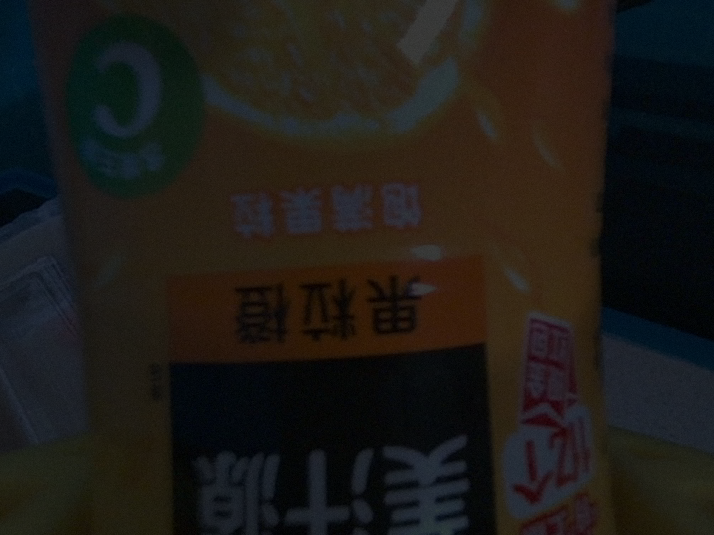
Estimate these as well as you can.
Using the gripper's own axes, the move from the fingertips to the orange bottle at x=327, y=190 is 0.004 m left, 0.052 m up and 0.015 m back.
